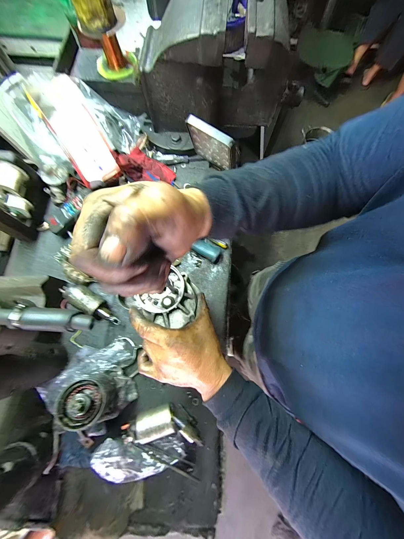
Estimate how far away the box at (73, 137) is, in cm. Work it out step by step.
Edges: (43, 80), (111, 180)
True size: about 28.5 cm
Size in pixels = sqrt((111 - 43)^2 + (180 - 80)^2) = 121 px
Focal length: about 200 px
Distance from the camera = focal length * true size / size in pixels = 200 * 28.5 / 121 = 47.1 cm
